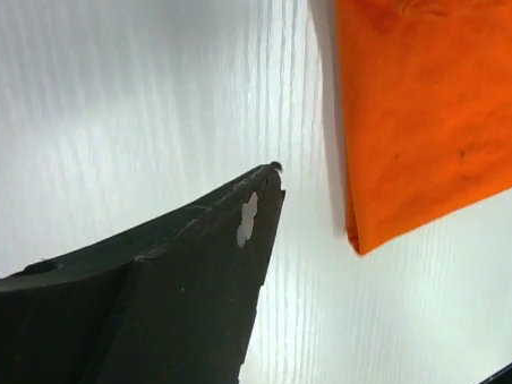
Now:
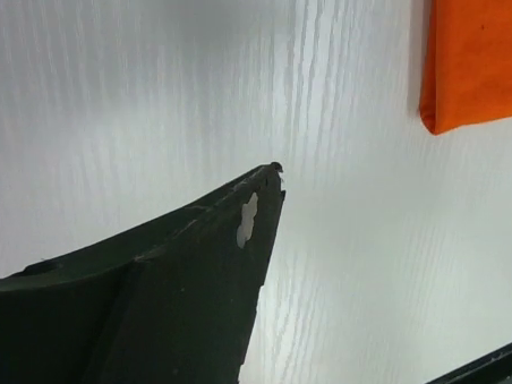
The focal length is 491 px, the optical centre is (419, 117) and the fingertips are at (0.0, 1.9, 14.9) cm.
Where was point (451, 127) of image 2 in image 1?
[376, 246]
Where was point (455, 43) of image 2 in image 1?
[369, 180]
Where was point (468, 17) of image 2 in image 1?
[379, 155]
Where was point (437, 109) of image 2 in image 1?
[360, 236]
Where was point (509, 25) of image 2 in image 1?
[424, 146]
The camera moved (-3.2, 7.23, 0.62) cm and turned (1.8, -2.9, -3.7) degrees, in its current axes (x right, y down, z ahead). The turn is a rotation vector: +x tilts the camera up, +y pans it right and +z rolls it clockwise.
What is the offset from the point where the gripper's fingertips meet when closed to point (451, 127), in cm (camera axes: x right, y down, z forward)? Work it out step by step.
Match in image 1: (376, 246)
Lens distortion: small
With the camera's turn undone = (376, 246) rotated by (-1.8, 2.9, 3.7) degrees = (392, 260)
Parallax in y = 260 - 127 = 133 px
Pixels from centre = 260 - 117 = 143 px
Depth = (focal length × move down - pixels from centre × move ahead) / parallax = (491 × 7.23 - 143 × 0.62) / 133 = (3549.93 - 88.66) / 133 = 3461.27 / 133 = 26.0 cm
Right of the camera = (x - centre x) × depth / focal length = (451 - 419) × 26.0 / 491 = 1.7 cm
Down from the camera = (y - centre y) × depth / focal length = (127 - 117) × 26.0 / 491 = 0.5 cm
Offset = (right, down, depth) - fingertips = (1.7, 0.5, 26.0) - (0.0, 1.9, 14.9) = (1.7, -1.4, 11.1) cm
Between the fingers? no
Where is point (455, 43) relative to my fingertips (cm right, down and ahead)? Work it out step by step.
Match in image 1: (369, 180)
Lens distortion: small
With the camera's turn undone = (369, 180) rotated by (-1.8, 2.9, 3.7) degrees = (389, 193)
Parallax in y = 193 - 43 = 150 px
Pixels from centre = 193 - 117 = 76 px
Depth = (focal length × move down - pixels from centre × move ahead) / parallax = (491 × 7.23 - 76 × 0.62) / 150 = (3549.93 - 47.12) / 150 = 3502.81 / 150 = 23.4 cm
Right of the camera = (x - centre x) × depth / focal length = (455 - 419) × 23.4 / 491 = 1.7 cm
Down from the camera = (y - centre y) × depth / focal length = (43 - 117) × 23.4 / 491 = -3.5 cm
Offset = (right, down, depth) - fingertips = (1.7, -3.5, 23.4) - (0.0, 1.9, 14.9) = (1.7, -5.4, 8.5) cm
Between the fingers? no
